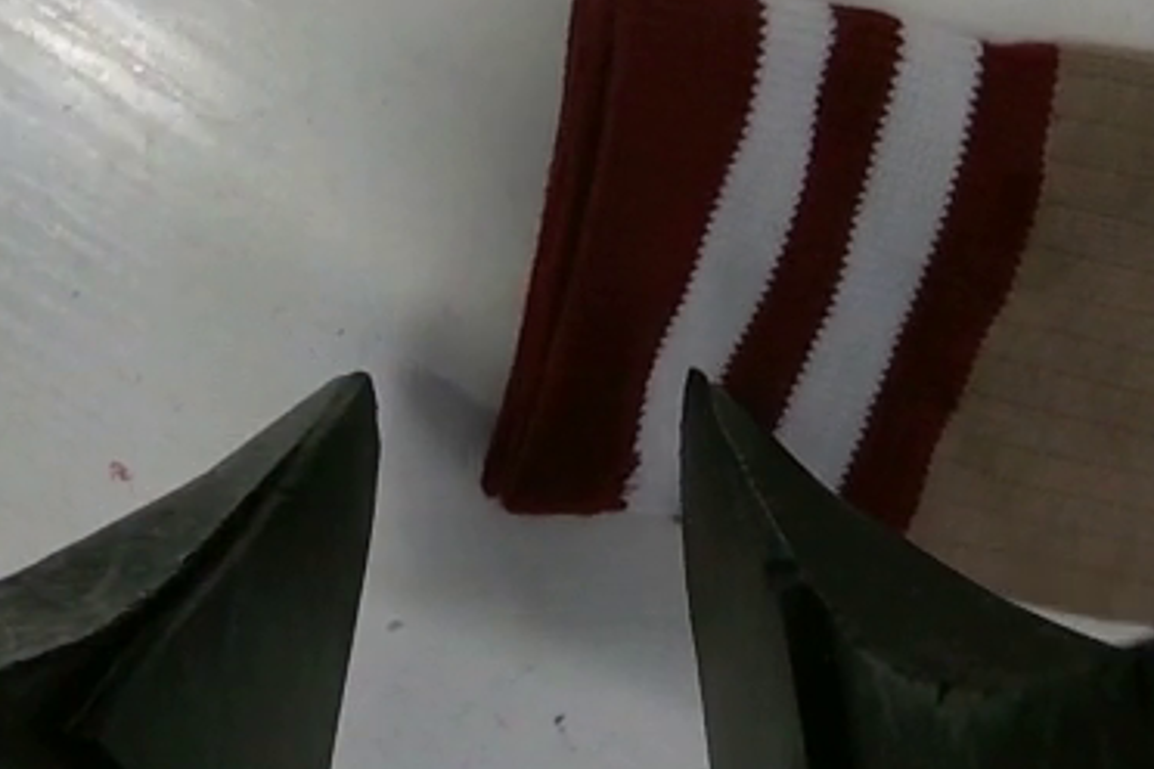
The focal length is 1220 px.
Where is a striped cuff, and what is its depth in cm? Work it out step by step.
Pixel: (795, 187)
Edges: (540, 231), (991, 317)
Size in the image = √((991 − 540)² + (317 − 231)²) = 459 px
True size ≈ 6.1 cm
Depth = focal length × true size / size in the image = 1220 × 6.1 / 459 = 16.2 cm
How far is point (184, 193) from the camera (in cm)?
15.4
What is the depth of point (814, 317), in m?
0.16
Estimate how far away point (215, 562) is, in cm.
8.9
